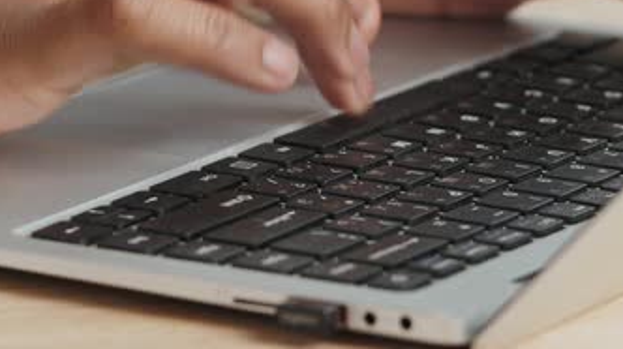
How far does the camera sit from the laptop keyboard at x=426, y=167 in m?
About 0.729 meters
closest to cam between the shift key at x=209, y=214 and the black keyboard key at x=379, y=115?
The shift key
